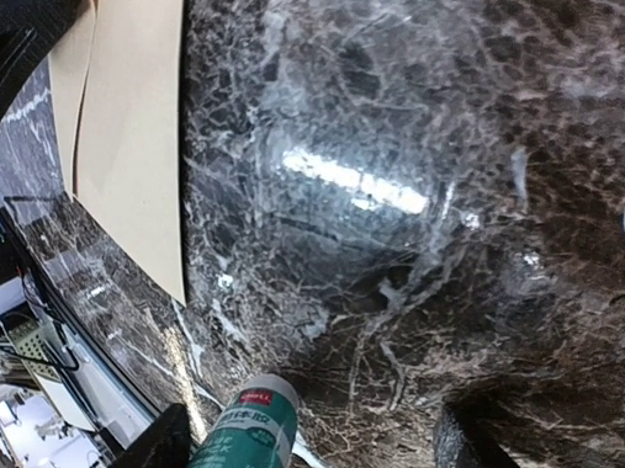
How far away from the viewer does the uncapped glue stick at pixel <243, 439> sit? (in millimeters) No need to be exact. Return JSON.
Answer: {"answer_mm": 94}
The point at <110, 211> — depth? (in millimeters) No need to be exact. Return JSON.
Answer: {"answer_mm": 174}
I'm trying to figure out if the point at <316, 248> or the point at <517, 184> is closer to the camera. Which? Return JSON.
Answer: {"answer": "point at <517, 184>"}
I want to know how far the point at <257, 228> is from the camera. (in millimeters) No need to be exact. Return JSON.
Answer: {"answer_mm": 113}
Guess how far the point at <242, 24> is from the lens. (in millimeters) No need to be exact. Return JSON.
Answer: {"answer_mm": 85}
